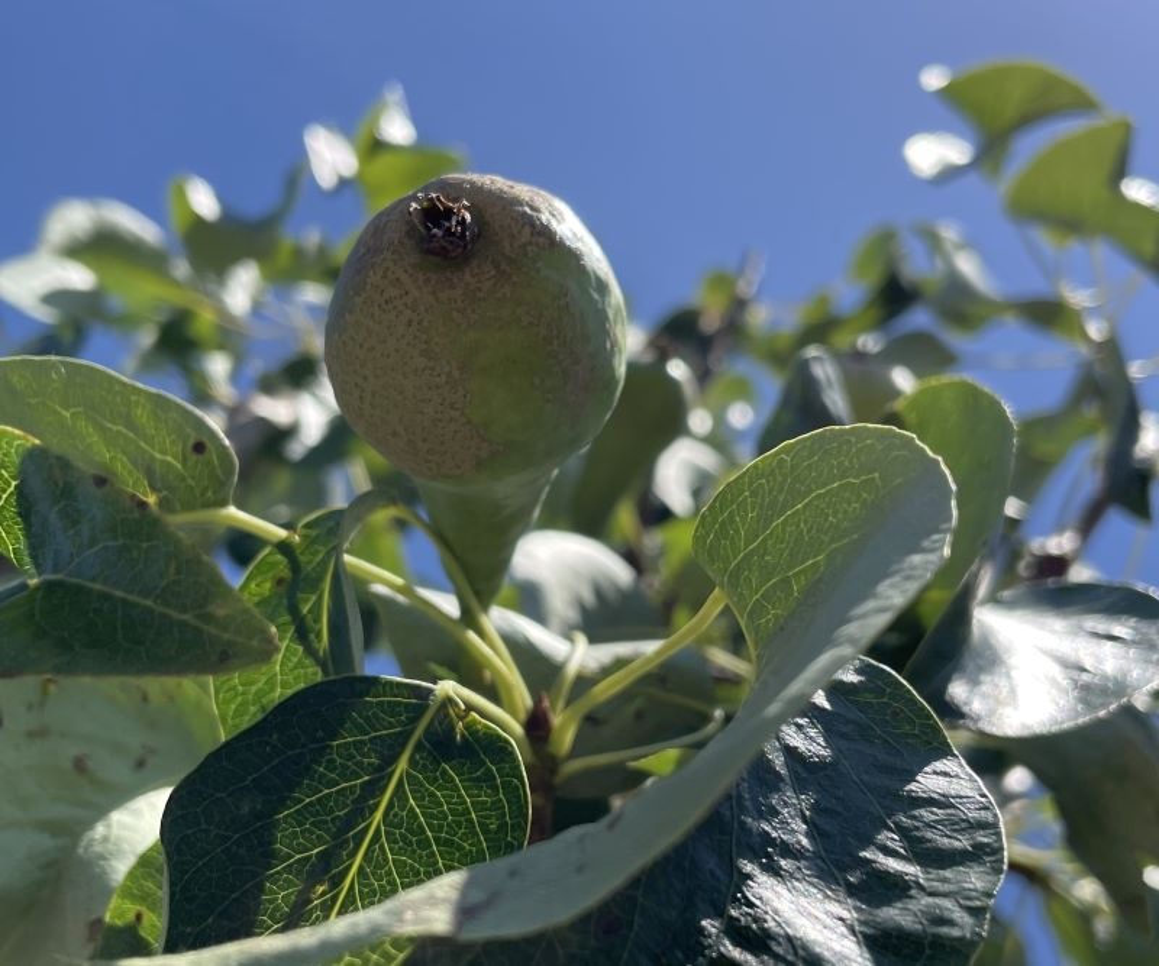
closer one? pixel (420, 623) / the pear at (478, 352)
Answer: The pear at (478, 352).
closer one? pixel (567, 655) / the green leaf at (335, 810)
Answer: The green leaf at (335, 810).
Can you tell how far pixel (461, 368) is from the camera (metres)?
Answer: Roughly 0.238m.
